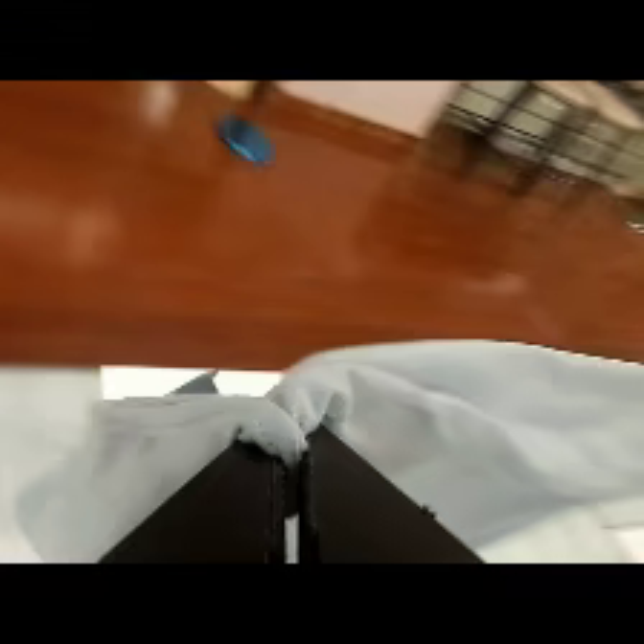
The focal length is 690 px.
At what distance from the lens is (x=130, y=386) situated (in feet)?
2.480

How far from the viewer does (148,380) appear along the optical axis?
77.3 cm

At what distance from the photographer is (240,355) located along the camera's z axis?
89.2 cm
